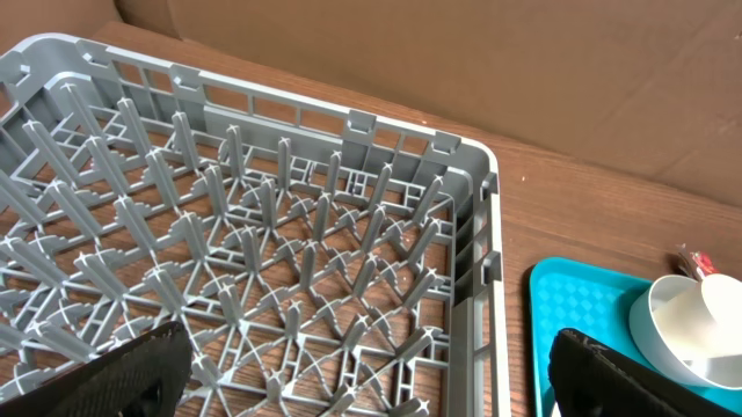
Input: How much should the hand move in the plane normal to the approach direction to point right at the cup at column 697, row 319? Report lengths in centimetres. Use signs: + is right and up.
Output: 32.3, -18.9
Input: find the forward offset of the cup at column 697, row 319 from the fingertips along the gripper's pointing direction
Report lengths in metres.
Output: 0.215
